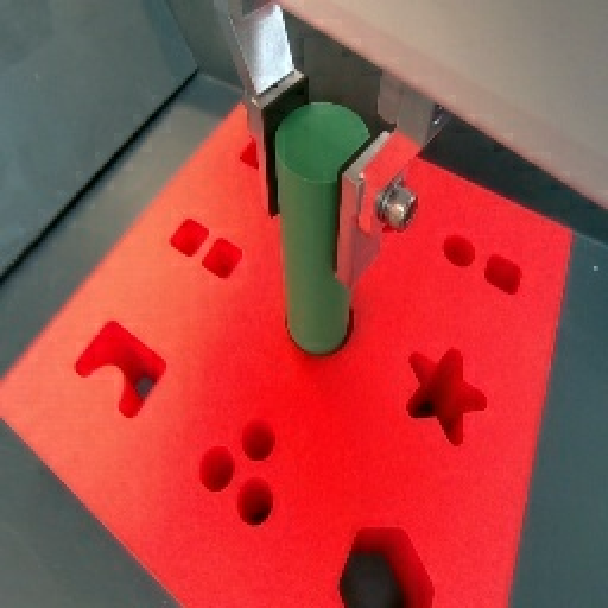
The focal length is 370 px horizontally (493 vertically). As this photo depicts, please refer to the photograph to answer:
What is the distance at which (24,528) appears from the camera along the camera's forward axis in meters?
0.198

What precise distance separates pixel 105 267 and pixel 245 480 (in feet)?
0.406

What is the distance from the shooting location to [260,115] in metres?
0.123

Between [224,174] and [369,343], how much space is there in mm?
127

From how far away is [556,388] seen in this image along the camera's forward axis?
22.7cm

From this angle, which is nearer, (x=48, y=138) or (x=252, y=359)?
(x=252, y=359)

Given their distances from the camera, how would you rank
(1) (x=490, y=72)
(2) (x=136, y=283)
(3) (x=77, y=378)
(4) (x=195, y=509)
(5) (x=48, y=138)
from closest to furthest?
(1) (x=490, y=72) < (4) (x=195, y=509) < (3) (x=77, y=378) < (2) (x=136, y=283) < (5) (x=48, y=138)

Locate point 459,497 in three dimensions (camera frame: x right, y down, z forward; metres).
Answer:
(0.068, 0.061, 0.154)

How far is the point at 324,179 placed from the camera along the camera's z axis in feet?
0.380

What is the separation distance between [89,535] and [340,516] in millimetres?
139

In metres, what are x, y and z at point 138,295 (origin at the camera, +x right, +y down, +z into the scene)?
(-0.086, -0.003, 0.200)

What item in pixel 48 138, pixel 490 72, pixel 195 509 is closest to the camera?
pixel 490 72

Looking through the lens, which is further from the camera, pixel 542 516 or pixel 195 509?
pixel 542 516

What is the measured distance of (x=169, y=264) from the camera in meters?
0.209

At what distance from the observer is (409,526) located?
5.87 inches

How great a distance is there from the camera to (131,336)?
0.191 meters

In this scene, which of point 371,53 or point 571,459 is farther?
point 571,459

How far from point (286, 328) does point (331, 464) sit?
5.6 centimetres

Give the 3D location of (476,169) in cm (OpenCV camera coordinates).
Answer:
(14.3, -8.1, 29.5)

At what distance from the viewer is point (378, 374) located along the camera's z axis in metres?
0.179

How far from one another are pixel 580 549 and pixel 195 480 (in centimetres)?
19.5

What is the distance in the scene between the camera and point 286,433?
16.6cm

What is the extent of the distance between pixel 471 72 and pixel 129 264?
191 millimetres
